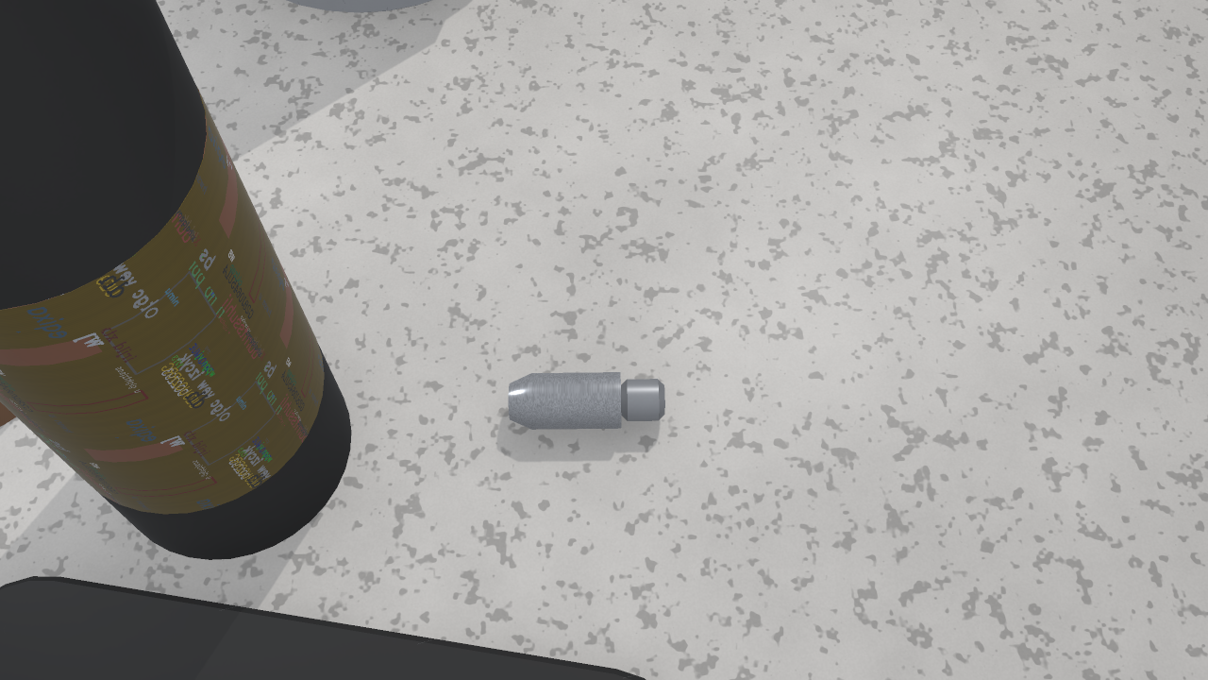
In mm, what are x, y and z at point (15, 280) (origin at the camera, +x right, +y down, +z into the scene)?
(-110, -11, 213)

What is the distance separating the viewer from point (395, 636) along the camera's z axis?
0.33m

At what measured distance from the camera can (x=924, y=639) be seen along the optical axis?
33.6cm

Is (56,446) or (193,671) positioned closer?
(56,446)

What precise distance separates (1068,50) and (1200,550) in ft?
0.67

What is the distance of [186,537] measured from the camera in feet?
1.09

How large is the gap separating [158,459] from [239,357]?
0.04 metres

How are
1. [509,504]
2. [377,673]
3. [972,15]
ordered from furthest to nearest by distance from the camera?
[972,15]
[509,504]
[377,673]

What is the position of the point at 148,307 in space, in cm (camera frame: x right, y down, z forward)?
(-9.5, -0.7, 23.8)

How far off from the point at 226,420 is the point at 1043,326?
0.27 meters

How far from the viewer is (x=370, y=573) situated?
34.7cm

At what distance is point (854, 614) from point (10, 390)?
23.5cm

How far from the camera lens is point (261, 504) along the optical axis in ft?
1.08

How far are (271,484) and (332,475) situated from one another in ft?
0.11

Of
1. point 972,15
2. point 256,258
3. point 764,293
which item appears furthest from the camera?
point 972,15

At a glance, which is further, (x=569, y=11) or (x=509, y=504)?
(x=569, y=11)

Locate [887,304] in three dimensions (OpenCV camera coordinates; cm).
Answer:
(9.8, -1.2, 39.2)

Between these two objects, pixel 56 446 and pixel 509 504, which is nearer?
pixel 56 446

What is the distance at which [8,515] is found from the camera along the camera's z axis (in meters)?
0.36

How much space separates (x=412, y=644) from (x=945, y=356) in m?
0.20

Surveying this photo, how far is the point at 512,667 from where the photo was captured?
323 millimetres

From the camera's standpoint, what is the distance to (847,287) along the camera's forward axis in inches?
15.58

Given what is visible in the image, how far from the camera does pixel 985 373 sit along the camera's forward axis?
1.243 ft
